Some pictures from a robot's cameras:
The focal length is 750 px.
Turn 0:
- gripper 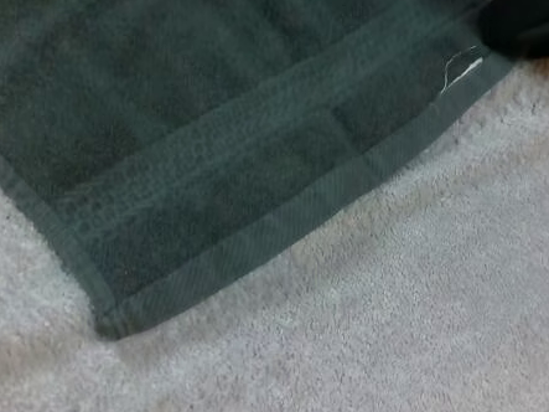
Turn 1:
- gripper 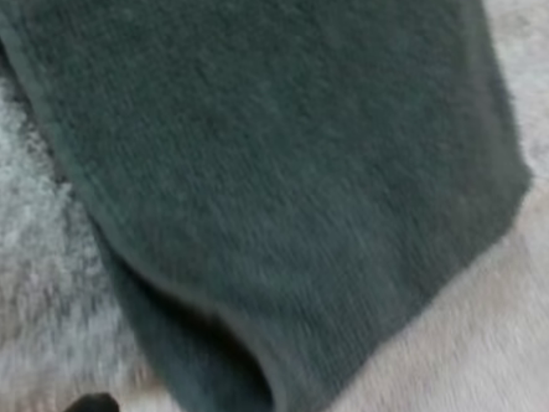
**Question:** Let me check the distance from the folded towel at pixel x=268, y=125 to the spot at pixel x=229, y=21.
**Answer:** around 0.029 m

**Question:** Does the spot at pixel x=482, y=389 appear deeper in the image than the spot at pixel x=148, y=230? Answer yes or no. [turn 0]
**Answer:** yes

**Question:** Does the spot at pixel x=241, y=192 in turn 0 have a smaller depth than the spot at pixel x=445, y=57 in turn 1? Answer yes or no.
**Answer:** no

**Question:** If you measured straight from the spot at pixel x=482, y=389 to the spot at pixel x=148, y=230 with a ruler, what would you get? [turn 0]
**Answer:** around 0.171 m

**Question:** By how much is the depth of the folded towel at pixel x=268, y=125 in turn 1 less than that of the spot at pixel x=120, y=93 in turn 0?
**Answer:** 0.104 m

